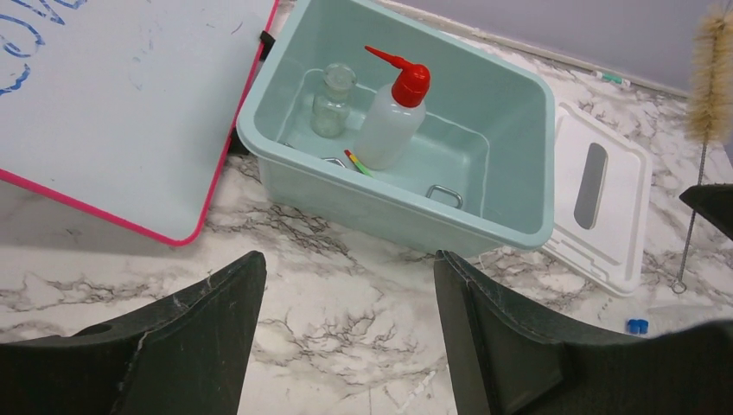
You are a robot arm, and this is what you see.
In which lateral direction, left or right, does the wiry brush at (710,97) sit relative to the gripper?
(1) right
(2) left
1
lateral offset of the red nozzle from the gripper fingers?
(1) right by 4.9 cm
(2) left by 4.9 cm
1
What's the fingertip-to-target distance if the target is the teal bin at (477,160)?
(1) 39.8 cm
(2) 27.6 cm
1
